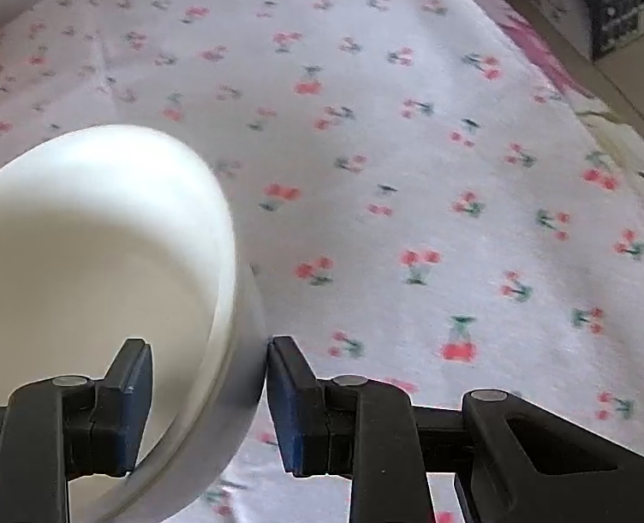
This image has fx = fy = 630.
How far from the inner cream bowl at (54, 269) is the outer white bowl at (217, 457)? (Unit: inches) around 3.0 inches
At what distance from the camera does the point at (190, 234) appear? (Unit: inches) around 5.7 inches
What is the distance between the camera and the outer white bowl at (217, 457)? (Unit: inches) around 4.7 inches
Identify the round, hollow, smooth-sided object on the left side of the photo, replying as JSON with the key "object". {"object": "bowl"}
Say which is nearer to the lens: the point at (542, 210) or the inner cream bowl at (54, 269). the inner cream bowl at (54, 269)
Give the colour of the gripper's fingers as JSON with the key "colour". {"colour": "black"}
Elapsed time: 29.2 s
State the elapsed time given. 29.2 seconds
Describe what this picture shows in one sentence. A black two-fingered gripper straddles the rim of a white bowl resting on a white cloth printed with red cherries.
